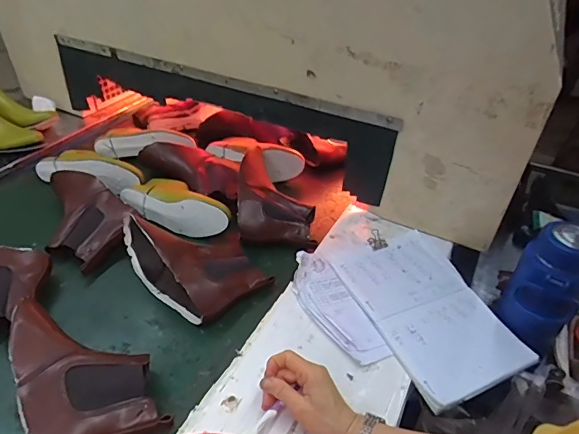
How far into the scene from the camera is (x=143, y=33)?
0.965 meters

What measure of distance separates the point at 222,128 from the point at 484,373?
0.889 metres

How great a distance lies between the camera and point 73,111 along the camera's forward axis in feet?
3.970

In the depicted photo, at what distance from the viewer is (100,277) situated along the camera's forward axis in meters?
0.793

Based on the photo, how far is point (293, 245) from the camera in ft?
2.771

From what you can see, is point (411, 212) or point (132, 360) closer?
point (132, 360)

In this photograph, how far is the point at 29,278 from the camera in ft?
2.356

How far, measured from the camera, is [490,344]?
680 millimetres

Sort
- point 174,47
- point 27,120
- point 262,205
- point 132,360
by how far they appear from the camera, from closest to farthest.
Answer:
point 132,360 < point 262,205 < point 174,47 < point 27,120

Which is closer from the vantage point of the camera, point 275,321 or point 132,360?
point 132,360

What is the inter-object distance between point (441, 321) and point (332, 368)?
20.3cm

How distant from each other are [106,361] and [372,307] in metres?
0.412

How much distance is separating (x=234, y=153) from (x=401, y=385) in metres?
0.660

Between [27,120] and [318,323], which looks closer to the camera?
[318,323]

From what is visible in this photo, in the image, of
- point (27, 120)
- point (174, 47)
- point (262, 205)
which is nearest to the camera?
point (262, 205)

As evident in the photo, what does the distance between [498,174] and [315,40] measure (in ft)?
1.291

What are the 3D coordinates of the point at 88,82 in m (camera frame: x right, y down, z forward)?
(-0.533, -0.356, 1.136)

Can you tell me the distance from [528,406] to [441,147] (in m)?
0.447

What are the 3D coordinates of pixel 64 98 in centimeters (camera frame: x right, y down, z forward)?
(-62.7, -33.1, 119.5)

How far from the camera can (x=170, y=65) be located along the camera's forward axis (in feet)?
3.167

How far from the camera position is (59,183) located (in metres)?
0.935

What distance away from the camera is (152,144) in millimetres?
1025

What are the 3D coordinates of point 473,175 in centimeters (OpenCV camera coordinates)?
(32.4, -7.3, 75.6)
